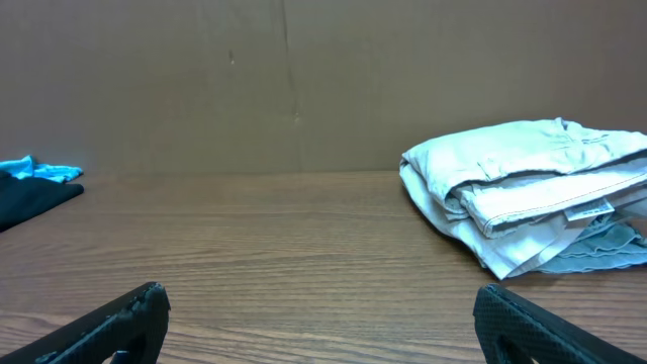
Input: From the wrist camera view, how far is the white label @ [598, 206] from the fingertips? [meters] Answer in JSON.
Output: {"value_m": 0.347}
